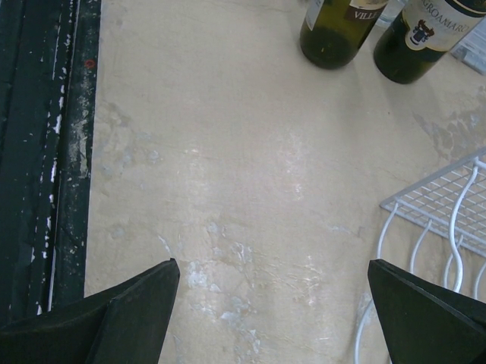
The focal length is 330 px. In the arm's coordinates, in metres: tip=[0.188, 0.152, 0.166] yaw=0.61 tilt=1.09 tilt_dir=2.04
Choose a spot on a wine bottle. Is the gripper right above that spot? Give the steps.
Wine bottle: pixel (432, 24)
Going straight down, the gripper lands at: (225, 285)
Error right in the image ≈ 0.191 m
Error up in the image ≈ 0.258 m
Image right, in the arm's axes = (cos(yaw), sin(yaw)) = (cos(0.61), sin(0.61)) = (0.820, 0.573)
Image up, in the arm's axes = (-sin(yaw), cos(yaw)) = (-0.573, 0.820)
Move = error right · image right + error up · image up = 0.191 · (0.820, 0.573) + 0.258 · (-0.573, 0.820) = (0.009, 0.321) m
Target = tip + move = (0.188, 0.152) + (0.009, 0.321) = (0.197, 0.473) m
Distance to move = √(0.009² + 0.321²) = 0.321 m
Lined up (within 0.02 m)? 0.321 ≥ 0.02, so no
